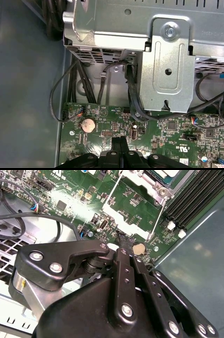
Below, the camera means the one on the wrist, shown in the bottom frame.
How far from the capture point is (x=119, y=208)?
0.181m

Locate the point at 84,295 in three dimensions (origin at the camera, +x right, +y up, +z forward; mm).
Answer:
(-13, -21, 68)

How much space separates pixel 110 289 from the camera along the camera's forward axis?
80 mm

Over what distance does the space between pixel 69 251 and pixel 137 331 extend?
59 millimetres

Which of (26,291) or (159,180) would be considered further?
(159,180)

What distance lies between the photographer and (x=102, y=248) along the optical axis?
115mm

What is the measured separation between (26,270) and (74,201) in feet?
0.439

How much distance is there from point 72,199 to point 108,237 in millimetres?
69

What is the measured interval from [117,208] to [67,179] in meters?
0.070

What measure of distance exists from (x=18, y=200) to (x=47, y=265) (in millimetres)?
172

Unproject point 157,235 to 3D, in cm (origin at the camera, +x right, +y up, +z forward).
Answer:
(6.6, 2.6, 20.1)

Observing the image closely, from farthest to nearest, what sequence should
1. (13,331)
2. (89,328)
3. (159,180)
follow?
1. (13,331)
2. (159,180)
3. (89,328)

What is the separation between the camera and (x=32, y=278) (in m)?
0.068

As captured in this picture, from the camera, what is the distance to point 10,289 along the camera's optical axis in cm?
8.0

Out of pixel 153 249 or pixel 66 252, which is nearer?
pixel 66 252

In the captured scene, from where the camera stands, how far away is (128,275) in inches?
3.55

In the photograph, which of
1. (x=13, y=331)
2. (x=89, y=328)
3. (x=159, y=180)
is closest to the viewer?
(x=89, y=328)

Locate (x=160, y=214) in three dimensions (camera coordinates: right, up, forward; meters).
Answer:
(0.066, 0.052, 0.185)

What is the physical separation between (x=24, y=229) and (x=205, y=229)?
9.28 inches

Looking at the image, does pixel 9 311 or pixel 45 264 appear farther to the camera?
pixel 9 311

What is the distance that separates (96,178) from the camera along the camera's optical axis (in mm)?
163

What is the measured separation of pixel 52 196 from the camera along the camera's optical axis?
0.174m

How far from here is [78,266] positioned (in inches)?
3.99
